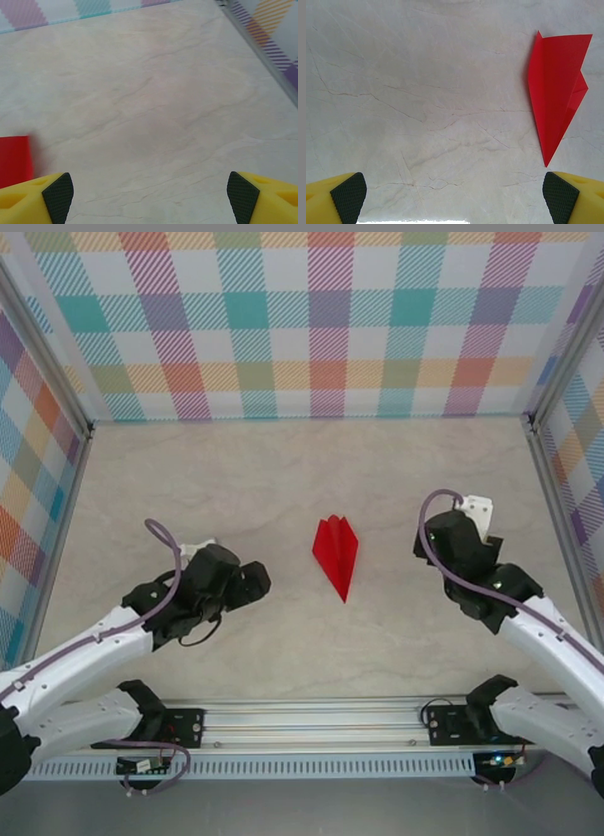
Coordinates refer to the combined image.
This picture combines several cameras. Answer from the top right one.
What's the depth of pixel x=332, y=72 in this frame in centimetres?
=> around 17.1 cm
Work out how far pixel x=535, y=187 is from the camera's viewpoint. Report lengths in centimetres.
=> around 26.0 cm
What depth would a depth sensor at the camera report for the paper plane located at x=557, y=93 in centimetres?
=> around 26.6 cm
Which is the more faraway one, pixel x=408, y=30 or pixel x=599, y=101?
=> pixel x=599, y=101
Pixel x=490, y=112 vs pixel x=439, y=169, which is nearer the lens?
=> pixel x=439, y=169
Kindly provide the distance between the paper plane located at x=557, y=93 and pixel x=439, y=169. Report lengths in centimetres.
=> around 20.2 cm
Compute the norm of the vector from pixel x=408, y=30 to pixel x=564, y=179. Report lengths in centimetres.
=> around 20.1 cm
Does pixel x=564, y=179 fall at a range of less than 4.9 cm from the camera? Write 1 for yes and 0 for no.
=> 0
